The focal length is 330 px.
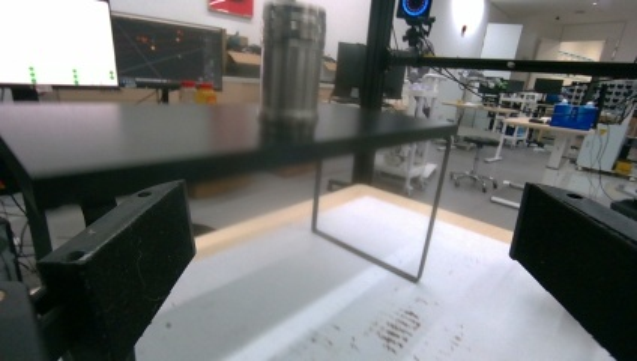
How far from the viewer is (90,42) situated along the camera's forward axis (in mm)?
1310

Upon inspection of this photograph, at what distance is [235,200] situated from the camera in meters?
2.442

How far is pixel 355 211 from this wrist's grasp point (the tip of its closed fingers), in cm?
56.2

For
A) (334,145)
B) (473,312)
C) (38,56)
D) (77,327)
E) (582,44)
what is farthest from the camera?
(582,44)

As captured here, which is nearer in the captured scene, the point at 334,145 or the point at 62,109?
the point at 334,145

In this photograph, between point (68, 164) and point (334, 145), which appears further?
point (334, 145)

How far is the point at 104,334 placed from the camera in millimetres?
57

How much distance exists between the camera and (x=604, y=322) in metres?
0.066

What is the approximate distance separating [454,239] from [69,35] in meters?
1.537

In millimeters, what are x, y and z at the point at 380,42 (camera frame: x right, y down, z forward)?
(268, -599, 1413)

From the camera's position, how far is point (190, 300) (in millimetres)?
374

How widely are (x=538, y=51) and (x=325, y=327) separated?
5.720m

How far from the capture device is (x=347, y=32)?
12.454 ft

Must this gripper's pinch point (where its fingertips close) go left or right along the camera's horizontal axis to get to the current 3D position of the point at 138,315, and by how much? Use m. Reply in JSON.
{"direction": "left", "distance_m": 0.046}

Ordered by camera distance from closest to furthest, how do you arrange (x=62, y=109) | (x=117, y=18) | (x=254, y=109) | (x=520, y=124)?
(x=62, y=109) < (x=254, y=109) < (x=117, y=18) < (x=520, y=124)

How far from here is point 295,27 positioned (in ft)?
0.629

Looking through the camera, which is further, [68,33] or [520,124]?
[520,124]

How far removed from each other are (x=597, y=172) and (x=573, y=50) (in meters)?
1.698

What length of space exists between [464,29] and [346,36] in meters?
2.109

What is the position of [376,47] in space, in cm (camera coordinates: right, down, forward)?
(24.9, -58.1, 141.7)

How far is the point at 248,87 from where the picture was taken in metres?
2.884

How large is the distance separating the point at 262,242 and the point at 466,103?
4.804 metres

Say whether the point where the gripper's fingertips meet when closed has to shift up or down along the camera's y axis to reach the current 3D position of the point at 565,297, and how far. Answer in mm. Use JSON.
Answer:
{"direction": "down", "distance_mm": 19}

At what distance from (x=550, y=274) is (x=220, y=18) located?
11.021ft

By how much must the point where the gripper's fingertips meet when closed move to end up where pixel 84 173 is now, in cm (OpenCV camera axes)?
(-9.9, -1.0, 1.0)

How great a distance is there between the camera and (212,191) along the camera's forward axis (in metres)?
2.499

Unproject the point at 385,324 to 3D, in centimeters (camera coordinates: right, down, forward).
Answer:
(7.5, 16.1, 36.6)
